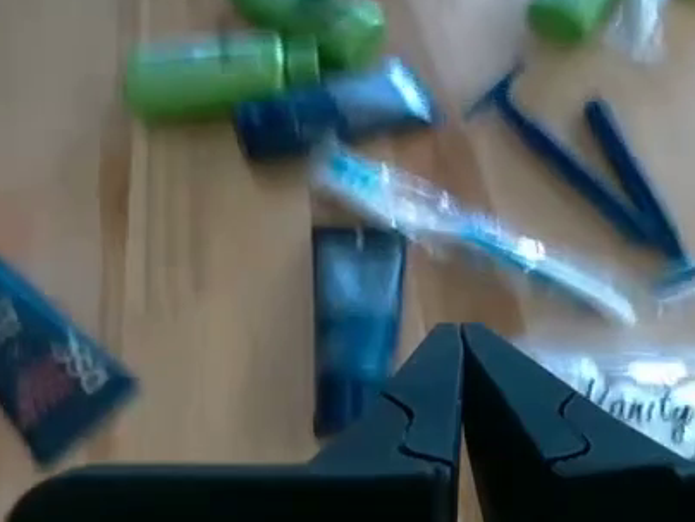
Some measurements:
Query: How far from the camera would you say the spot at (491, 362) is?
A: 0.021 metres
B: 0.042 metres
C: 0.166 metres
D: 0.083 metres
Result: D
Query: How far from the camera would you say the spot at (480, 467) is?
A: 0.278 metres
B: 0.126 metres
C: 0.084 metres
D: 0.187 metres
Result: C
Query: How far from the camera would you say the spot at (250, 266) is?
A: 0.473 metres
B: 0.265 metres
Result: B
